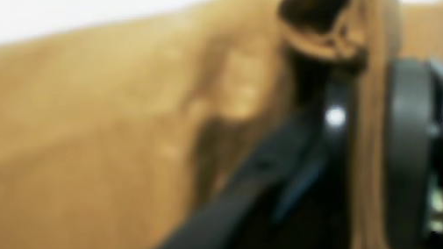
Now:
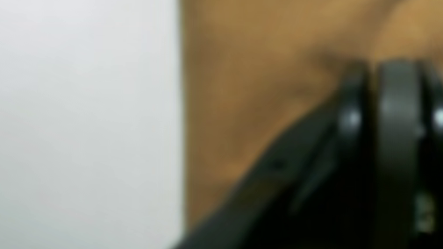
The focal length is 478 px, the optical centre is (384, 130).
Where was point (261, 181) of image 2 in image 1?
on the gripper
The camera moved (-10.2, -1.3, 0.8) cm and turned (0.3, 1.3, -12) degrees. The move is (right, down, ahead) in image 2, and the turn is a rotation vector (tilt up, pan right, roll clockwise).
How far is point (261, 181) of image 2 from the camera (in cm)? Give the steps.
Match in image 1: it moves with the camera, so can't triangulate
Depth by eye ≈ 8.5 cm
